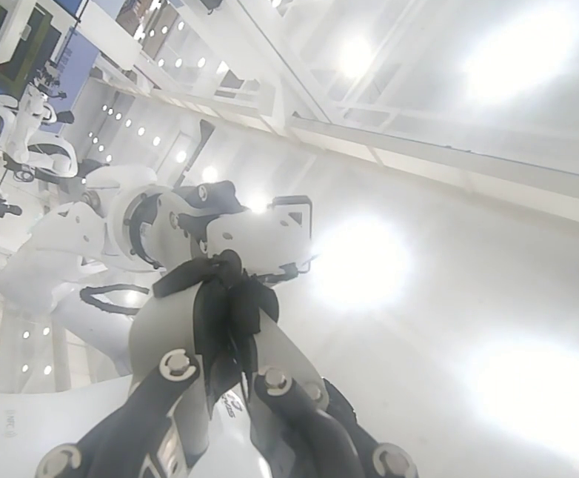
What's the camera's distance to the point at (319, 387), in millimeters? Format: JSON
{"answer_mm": 97}
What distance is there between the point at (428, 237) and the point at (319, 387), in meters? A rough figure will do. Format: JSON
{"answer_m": 2.95}
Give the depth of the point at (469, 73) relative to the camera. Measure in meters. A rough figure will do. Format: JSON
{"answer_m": 2.99}
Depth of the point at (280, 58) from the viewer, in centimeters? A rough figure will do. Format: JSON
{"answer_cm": 344}
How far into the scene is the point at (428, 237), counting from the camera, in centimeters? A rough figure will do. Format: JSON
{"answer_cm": 286}
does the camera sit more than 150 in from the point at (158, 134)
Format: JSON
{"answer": true}
